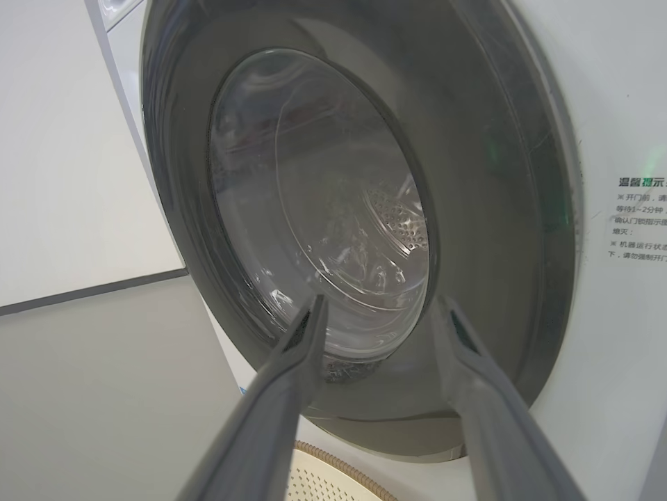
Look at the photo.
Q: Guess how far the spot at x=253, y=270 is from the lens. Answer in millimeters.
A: 438 mm from the camera.
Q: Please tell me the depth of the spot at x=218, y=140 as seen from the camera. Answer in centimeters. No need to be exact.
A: Close to 38 cm.
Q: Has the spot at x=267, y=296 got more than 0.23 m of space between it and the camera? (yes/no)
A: Yes.
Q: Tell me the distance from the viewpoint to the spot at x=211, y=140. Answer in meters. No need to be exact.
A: Roughly 0.38 m.
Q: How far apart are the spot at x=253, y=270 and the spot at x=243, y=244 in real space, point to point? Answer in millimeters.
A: Best guess: 34 mm.
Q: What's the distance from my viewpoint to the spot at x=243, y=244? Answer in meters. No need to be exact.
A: Somewhere near 0.44 m.
